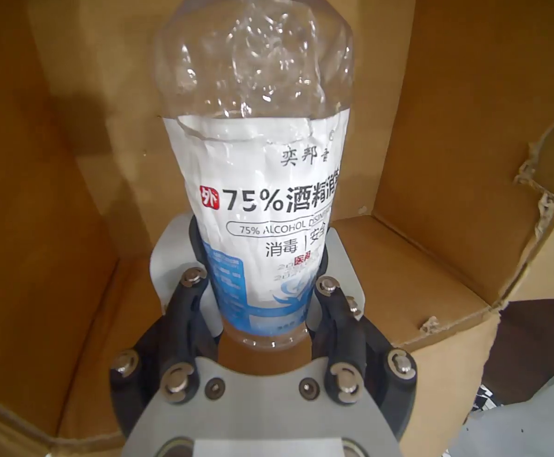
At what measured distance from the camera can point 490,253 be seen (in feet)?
0.528

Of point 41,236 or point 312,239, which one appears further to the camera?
point 41,236

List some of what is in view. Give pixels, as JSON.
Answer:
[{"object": "clear bottle", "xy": [259, 179]}]

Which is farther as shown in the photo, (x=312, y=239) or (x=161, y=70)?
(x=312, y=239)

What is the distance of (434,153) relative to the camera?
0.632 ft

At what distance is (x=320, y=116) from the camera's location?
0.061 meters

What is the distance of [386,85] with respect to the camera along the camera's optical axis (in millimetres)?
209

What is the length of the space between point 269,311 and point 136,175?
167mm

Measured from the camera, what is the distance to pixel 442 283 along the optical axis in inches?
7.08

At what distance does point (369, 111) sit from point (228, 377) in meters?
0.243

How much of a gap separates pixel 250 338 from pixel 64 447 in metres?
0.108

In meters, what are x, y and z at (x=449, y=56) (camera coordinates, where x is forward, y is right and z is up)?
(0.166, 0.134, 0.133)

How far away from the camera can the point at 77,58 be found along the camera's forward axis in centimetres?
13.4

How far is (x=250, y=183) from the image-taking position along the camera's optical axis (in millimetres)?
65

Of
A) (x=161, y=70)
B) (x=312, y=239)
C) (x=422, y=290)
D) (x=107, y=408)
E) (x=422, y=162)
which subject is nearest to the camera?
(x=161, y=70)

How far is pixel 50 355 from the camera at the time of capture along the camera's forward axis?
0.337 ft

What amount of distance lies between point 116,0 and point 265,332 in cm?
22.2

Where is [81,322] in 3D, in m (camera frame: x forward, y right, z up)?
(0.133, -0.129, -0.062)
